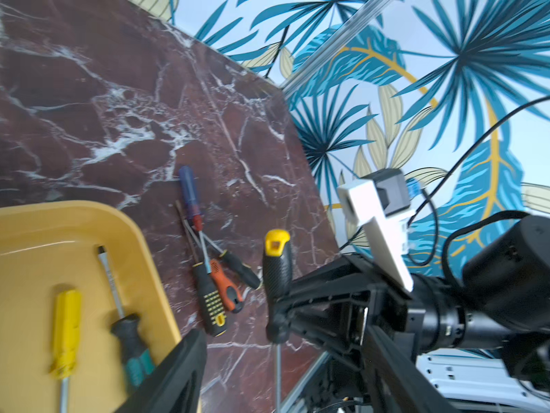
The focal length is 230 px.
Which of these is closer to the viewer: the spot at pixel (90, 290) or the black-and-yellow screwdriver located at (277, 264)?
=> The black-and-yellow screwdriver located at (277, 264), it seems.
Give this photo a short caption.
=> Robot arm above a marbled surface with scattered tools
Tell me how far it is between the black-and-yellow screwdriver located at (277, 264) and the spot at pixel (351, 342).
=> About 8.0 centimeters apart.
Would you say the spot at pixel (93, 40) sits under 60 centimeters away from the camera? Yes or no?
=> yes
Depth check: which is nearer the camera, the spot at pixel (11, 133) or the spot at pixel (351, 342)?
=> Pretty sure it's the spot at pixel (351, 342).
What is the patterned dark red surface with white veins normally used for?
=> As a tabletop or work surface
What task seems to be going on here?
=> A robot seems to be sorting hand tools between the table and a bin.
